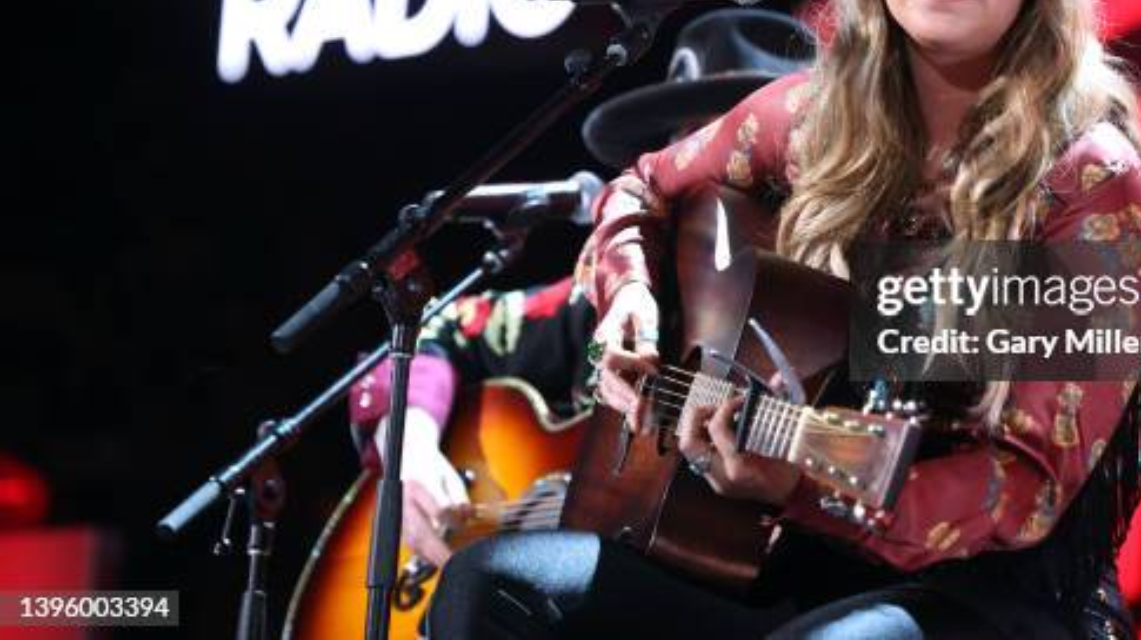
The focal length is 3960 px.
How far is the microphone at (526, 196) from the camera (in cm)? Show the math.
Opposite edges: (461, 199), (598, 198)
True size across the view: about 25.1 cm
Apparent size = sqrt((598 - 461)^2 + (199 - 198)^2) = 137 px
Distance = focal length * true size / apparent size = 3960 * 25.1 / 137 = 725.5 cm
